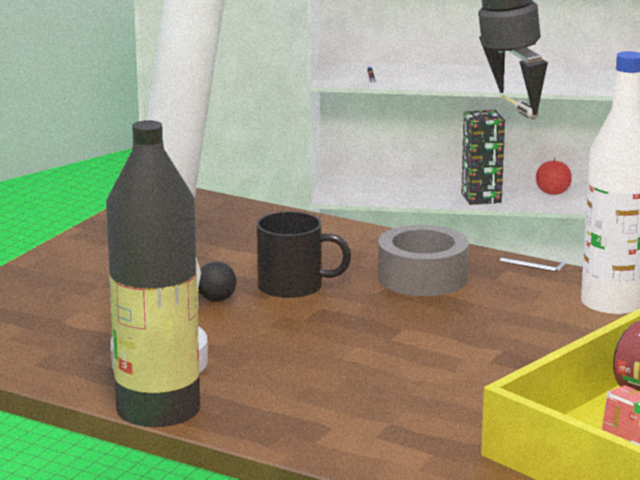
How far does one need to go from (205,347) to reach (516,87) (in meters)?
1.92

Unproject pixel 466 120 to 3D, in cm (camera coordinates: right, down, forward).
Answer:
(31.0, -25.3, 382.0)

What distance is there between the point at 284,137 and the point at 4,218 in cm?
106.1

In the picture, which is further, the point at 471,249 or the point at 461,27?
the point at 461,27

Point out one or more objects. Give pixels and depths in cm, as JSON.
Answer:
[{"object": "ball", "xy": [217, 281], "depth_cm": 210.5}]

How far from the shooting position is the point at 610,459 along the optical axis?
1672 millimetres

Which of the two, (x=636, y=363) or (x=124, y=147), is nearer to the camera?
(x=636, y=363)

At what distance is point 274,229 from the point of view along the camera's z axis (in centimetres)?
218.4

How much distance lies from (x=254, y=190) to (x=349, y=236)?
1.42 meters

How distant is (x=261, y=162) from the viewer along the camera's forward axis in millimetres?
3715

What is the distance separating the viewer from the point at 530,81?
1896 mm

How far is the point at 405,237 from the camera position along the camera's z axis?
2212 millimetres

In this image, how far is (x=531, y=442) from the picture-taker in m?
1.74

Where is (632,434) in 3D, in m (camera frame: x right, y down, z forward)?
(0.301, 0.187, 1.739)

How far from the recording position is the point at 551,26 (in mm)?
3841

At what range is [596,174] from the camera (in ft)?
6.74

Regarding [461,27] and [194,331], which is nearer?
[194,331]

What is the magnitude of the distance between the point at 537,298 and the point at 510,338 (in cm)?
11.8
